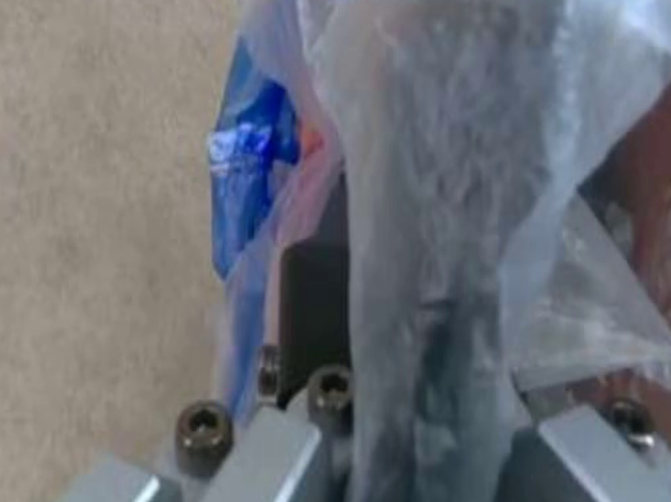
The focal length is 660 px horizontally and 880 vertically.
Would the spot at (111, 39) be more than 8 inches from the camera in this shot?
yes

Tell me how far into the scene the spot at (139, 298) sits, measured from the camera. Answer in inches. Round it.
roughly 18 inches

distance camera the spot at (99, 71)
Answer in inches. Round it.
roughly 18 inches

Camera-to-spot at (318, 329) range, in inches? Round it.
roughly 5 inches

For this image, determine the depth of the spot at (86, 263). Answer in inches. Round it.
roughly 17 inches

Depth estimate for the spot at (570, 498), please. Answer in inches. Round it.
roughly 3 inches

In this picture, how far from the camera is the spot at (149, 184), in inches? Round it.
roughly 18 inches

